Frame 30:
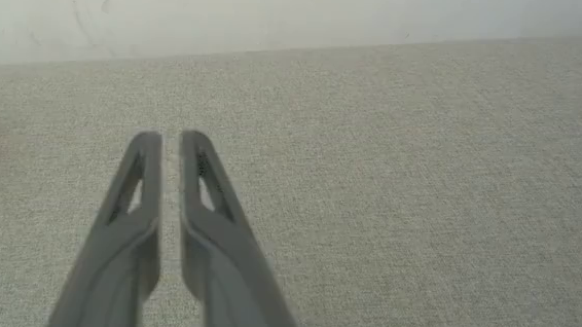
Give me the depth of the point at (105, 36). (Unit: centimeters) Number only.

55.4

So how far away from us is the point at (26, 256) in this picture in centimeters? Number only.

24.6

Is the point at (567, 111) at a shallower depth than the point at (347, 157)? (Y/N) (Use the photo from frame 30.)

N

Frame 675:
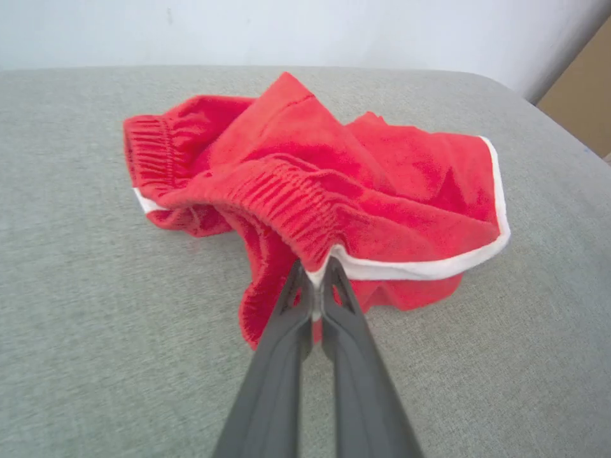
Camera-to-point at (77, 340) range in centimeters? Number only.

13.9

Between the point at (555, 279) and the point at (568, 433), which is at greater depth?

point at (555, 279)

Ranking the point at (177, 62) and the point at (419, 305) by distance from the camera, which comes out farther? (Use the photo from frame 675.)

point at (177, 62)

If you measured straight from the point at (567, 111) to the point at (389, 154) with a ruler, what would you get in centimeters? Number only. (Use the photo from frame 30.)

14.7

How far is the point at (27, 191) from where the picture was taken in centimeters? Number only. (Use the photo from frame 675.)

17.9

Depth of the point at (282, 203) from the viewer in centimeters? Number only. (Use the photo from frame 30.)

29.1

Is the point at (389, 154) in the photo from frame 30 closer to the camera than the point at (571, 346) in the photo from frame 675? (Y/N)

N

